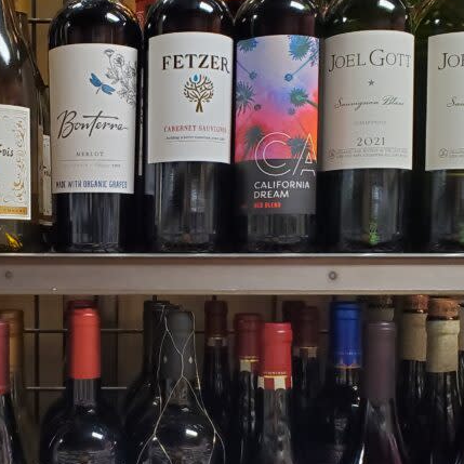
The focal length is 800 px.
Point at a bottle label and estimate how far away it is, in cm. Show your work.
Location: (276, 123)
Opposite edges: (274, 210), (278, 35)
Size in pixels = √((278 − 274)² + (210 − 35)²) = 175 px
Physical size ≈ 13.6 cm
Depth = focal length × physical size / size in pixels = 800 × 13.6 / 175 = 62.2 cm
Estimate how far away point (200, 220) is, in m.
0.631
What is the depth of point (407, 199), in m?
0.639
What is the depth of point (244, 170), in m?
0.634
